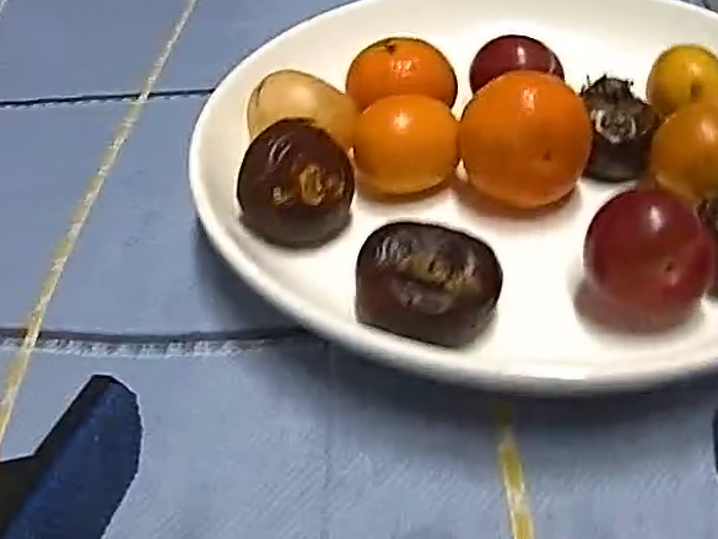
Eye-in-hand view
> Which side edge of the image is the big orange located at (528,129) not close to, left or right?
left
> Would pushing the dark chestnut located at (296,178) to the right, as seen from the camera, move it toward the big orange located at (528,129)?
yes
